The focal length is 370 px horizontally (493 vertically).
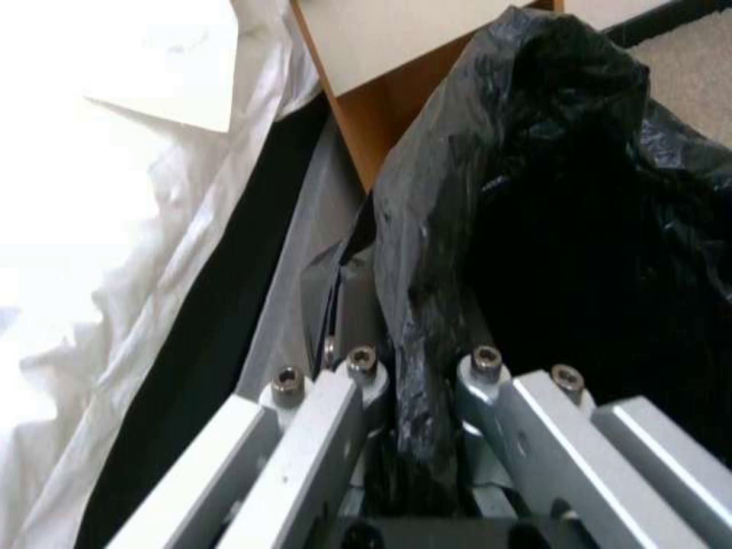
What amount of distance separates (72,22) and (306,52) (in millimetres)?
389

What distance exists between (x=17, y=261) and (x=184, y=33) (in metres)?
0.20

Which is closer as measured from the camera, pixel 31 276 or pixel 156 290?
pixel 31 276

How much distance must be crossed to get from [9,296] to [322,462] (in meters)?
0.32

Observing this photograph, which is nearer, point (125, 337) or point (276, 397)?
point (276, 397)

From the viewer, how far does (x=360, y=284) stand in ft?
0.42

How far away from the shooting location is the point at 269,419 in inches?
3.51

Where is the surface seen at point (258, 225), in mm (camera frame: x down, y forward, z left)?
(-58, 591, 169)

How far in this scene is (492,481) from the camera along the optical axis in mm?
97

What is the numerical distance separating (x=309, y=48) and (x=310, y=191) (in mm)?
193

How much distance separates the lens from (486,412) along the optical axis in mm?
93

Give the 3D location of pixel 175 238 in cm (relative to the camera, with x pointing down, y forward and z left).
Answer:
(-2.8, 38.7, 19.8)

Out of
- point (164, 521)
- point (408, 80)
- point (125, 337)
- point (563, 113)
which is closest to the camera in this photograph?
point (164, 521)

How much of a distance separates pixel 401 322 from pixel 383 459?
0.03m

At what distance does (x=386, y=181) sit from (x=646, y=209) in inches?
5.27

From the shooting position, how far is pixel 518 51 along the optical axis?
0.424 ft

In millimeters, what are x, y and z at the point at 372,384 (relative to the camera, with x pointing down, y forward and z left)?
(22, 100, -2)

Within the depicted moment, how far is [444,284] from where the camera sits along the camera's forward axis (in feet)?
0.35

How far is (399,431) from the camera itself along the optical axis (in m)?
0.10

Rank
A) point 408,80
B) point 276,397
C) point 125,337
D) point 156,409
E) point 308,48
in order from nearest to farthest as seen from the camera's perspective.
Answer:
point 276,397 → point 125,337 → point 156,409 → point 308,48 → point 408,80

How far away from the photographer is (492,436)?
0.09 m

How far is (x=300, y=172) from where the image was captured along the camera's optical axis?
72.2 centimetres

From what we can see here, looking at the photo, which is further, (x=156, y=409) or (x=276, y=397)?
(x=156, y=409)
